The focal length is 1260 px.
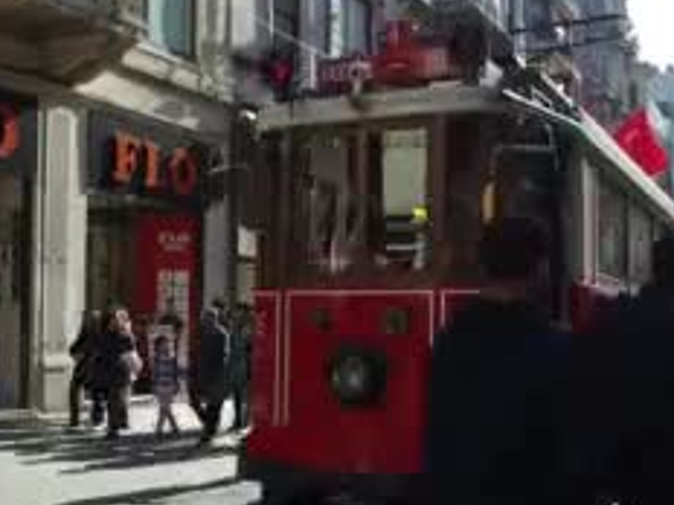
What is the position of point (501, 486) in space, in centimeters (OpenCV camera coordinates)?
(41, 59, 320)

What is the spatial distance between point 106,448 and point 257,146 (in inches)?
268

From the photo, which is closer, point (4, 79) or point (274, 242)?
point (274, 242)

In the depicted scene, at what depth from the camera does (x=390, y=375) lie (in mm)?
7513

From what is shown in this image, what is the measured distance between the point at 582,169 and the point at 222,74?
13.6 metres

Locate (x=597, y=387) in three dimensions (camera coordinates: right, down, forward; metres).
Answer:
(0.66, 0.34, 3.25)

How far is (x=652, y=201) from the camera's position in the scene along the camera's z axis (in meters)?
11.4

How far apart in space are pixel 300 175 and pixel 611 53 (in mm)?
59830

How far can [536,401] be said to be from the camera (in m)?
3.16

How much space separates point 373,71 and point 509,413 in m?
5.16

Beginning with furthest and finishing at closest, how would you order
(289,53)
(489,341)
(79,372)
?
(289,53)
(79,372)
(489,341)

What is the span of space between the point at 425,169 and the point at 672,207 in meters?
6.04

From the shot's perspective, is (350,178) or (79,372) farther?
(79,372)

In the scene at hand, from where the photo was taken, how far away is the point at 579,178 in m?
8.23

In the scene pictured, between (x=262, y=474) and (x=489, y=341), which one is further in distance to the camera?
(x=262, y=474)

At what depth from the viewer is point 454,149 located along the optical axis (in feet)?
24.9

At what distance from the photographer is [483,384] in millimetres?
3220

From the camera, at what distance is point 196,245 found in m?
20.7

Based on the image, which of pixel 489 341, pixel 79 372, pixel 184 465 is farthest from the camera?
pixel 79 372

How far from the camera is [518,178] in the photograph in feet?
24.8

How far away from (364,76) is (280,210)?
1014mm

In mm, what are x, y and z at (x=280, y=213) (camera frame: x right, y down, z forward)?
(-370, -254, 8137)

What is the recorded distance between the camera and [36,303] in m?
17.0
